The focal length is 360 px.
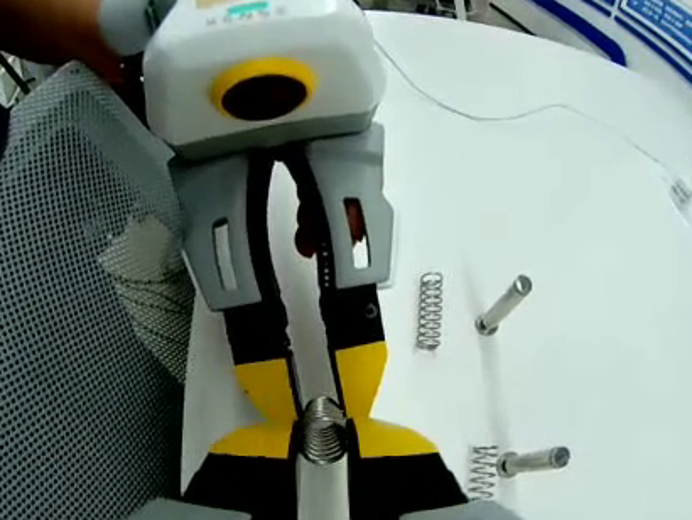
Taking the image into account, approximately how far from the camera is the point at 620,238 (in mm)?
287

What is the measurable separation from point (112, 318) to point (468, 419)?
0.754 ft

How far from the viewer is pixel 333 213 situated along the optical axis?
0.131 metres

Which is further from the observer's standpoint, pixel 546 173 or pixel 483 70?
pixel 483 70

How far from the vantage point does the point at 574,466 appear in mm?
173

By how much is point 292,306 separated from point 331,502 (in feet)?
0.416

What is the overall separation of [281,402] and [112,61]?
227 millimetres

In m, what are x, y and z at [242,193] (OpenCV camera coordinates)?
(-0.038, -0.024, 0.126)

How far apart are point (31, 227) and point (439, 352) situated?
259 millimetres

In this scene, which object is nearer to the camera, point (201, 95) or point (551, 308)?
point (201, 95)

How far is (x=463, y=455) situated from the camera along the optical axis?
0.182 m

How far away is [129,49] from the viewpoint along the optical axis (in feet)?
0.262

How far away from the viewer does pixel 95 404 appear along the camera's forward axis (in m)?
0.159

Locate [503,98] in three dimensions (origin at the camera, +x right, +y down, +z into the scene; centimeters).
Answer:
(21.4, -21.3, 41.1)

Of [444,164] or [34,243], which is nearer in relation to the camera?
[34,243]

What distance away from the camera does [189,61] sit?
0.219 ft

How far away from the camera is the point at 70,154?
6.51 inches

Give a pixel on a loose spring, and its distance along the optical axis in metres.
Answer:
(485, 468), 0.177 metres
